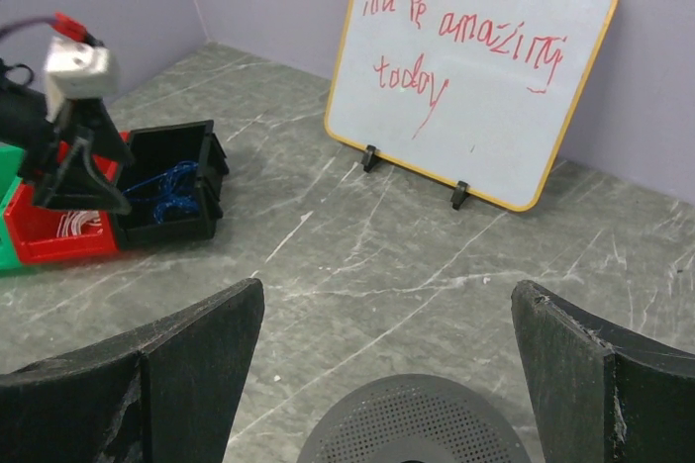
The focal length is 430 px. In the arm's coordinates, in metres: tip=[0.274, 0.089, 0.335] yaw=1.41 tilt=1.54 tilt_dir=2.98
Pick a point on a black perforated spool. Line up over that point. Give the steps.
Black perforated spool: pixel (415, 417)
Spot straight below the gripper: (412, 454)
Error right in the picture: about 0.003 m
Error up in the picture: about 0.029 m
Picture right, in the arm's axes = (cos(yaw), sin(yaw)) = (cos(1.41), sin(1.41)) = (0.160, 0.987)
Picture up, in the arm's axes = (-sin(yaw), cos(yaw)) = (-0.987, 0.160)
Move = error right * picture right + error up * picture up = 0.003 * (0.160, 0.987) + 0.029 * (-0.987, 0.160) = (-0.028, 0.008) m
Goal = tip + move = (0.274, 0.089) + (-0.028, 0.008) = (0.246, 0.097) m
Distance to move = sqrt((-0.028)^2 + 0.008^2) = 0.029 m
Lined up to begin with (within 0.02 m)? 0.029 >= 0.02, so no
